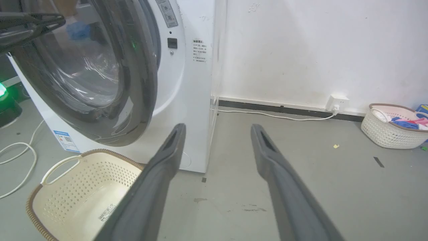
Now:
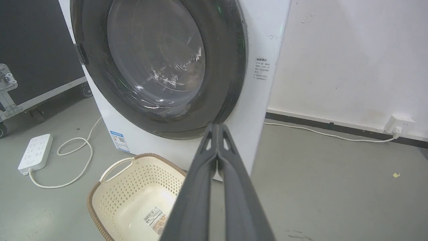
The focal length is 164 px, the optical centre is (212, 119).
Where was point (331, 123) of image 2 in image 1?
[282, 106]
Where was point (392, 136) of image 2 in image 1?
[331, 113]
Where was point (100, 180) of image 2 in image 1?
[41, 183]
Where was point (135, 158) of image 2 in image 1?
[82, 155]
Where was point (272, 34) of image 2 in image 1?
[203, 16]
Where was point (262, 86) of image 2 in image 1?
[202, 68]
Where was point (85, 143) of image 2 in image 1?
[27, 148]
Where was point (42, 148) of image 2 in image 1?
out of view
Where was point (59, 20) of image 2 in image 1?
out of view
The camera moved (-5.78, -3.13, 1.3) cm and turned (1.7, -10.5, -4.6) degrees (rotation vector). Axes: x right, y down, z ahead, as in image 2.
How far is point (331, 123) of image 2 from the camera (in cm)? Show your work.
Match in image 1: (282, 106)
Lens distortion: small
Corrected for the turn = (282, 106) rotated by (-1.7, 10.5, 4.6) degrees = (322, 117)
Shift in x = 322 − 331 = -9 px, too small to triangulate
Depth ≈ 89.1 cm
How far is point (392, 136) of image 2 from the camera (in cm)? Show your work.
Match in image 1: (331, 113)
Lens distortion: too large to triangulate
Depth ≈ 82.2 cm
